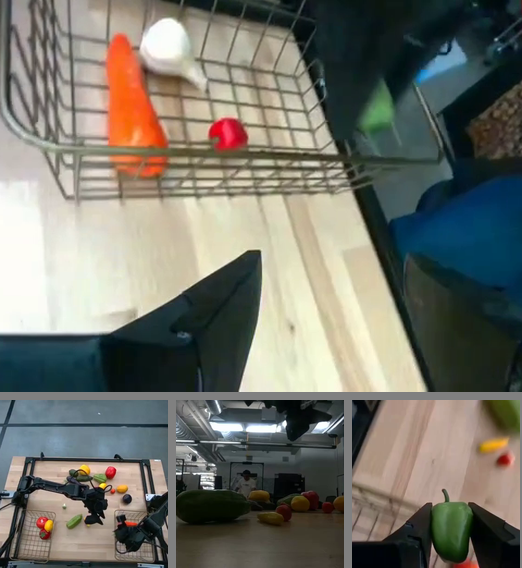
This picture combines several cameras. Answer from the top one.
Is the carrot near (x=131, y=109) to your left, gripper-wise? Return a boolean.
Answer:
True
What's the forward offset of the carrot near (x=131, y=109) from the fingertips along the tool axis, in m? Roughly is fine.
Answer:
0.18
